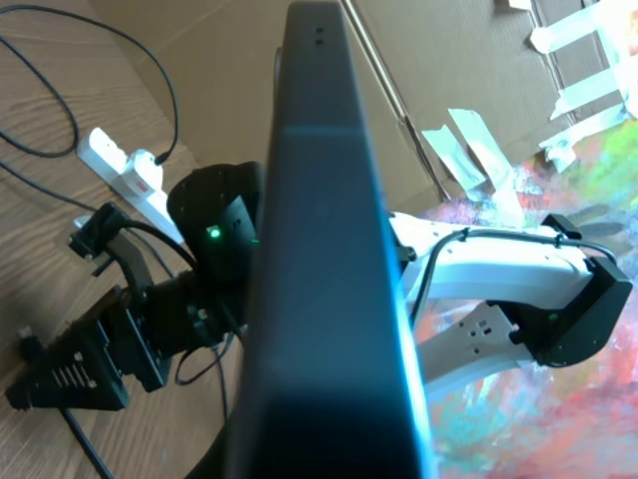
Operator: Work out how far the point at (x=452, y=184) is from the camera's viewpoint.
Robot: 1027 millimeters
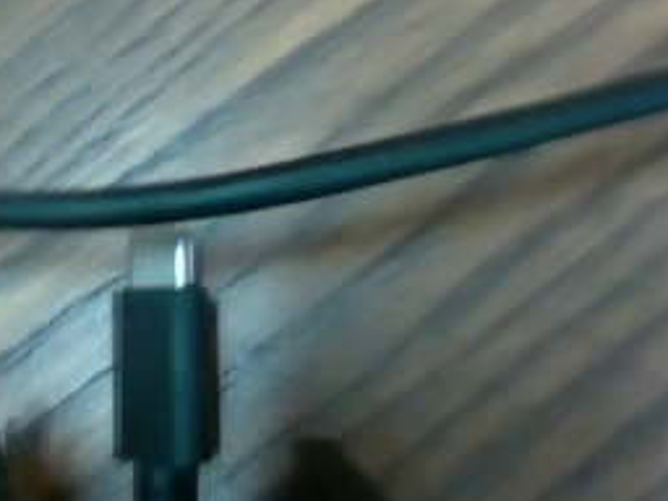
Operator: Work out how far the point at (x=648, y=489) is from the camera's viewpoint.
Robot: 108 millimeters
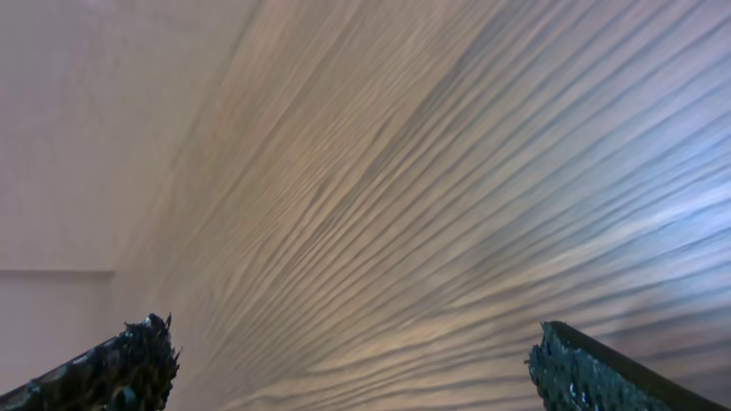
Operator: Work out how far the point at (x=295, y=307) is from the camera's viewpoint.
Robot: 295 millimeters
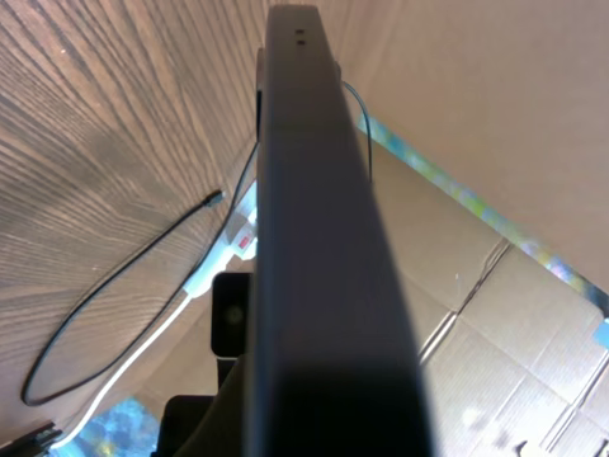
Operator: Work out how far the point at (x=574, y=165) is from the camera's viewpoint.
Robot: 666 millimeters
